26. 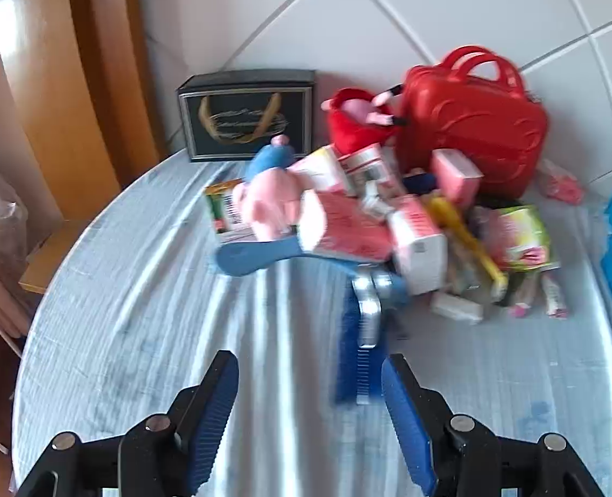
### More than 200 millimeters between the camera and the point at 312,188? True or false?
True.

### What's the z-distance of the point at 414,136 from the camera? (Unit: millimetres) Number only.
534

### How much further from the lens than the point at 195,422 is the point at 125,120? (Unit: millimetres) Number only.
577

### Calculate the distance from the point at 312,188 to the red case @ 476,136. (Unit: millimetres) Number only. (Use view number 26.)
313

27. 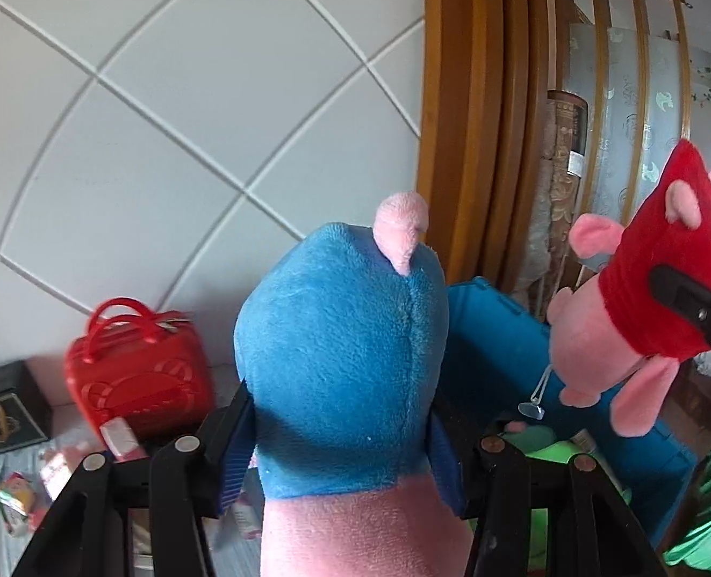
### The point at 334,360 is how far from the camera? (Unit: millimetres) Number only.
87

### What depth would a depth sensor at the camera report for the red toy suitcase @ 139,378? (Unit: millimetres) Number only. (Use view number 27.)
481

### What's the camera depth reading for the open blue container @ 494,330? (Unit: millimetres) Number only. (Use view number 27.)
585

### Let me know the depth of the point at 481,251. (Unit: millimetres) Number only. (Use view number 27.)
963

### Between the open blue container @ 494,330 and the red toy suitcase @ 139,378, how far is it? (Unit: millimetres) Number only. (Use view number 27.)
660

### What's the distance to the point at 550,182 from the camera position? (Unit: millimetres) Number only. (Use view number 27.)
1043

